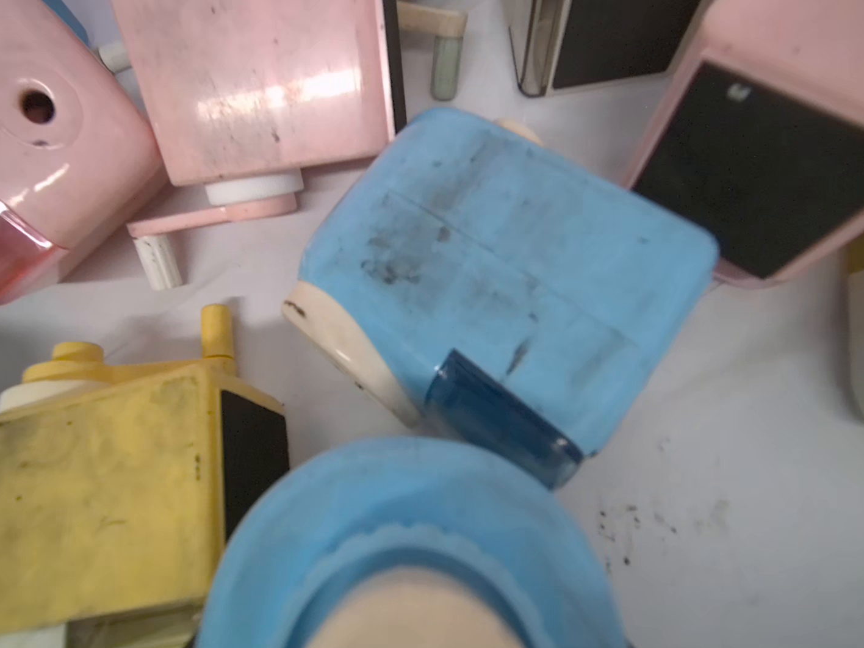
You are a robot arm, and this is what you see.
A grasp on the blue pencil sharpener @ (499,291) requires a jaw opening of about 7 cm.
